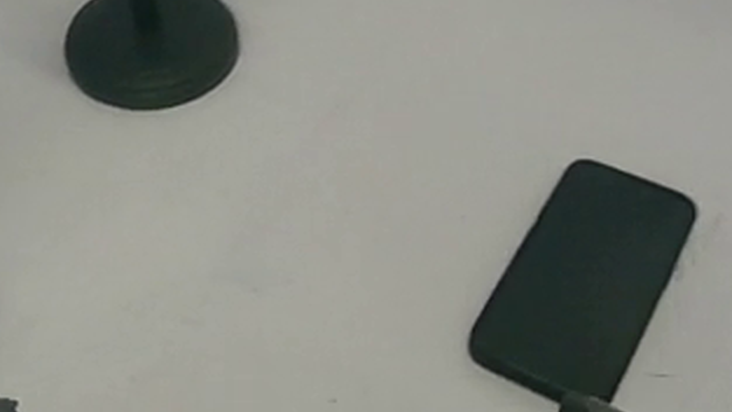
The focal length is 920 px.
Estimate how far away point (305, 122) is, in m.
0.549
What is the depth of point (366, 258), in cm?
49.0
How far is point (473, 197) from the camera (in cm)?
51.4
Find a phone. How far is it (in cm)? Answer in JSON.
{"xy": [567, 317], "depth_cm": 45.8}
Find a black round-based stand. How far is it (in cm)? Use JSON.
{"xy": [150, 43], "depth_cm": 56.8}
